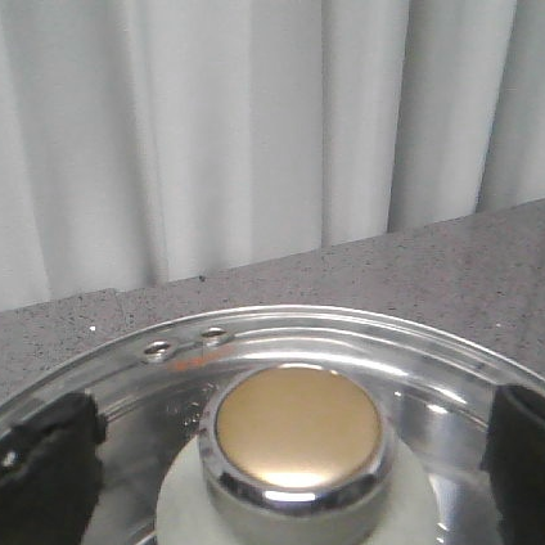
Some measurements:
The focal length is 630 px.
Which direction, left or right, do you sweep the lid located at column 152, row 379 to get it farther from the gripper, as the camera sees it?

left

Which direction, right or left, would the lid located at column 152, row 379 travel in this view if relocated to the gripper's other side?

right

